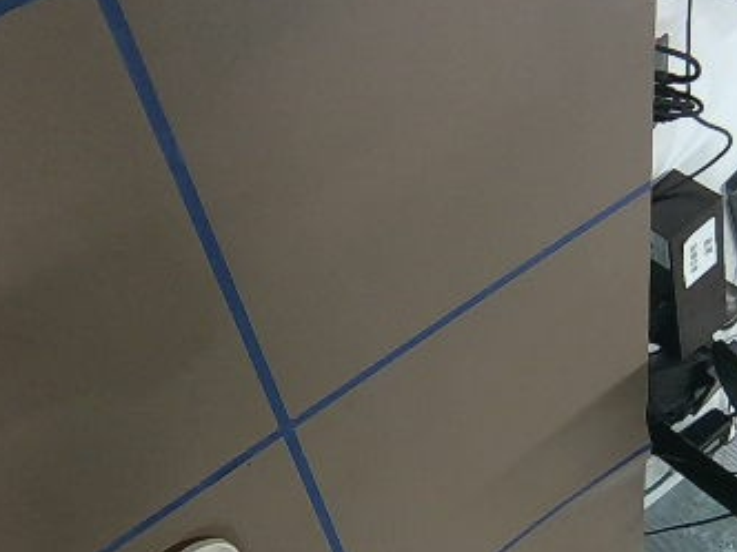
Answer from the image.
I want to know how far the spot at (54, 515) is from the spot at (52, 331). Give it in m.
0.15
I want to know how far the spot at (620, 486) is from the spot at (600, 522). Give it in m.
0.05
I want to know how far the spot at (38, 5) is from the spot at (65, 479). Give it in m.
0.32
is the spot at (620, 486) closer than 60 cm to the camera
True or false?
False
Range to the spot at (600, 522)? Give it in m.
1.23
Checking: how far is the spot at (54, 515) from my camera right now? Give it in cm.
70
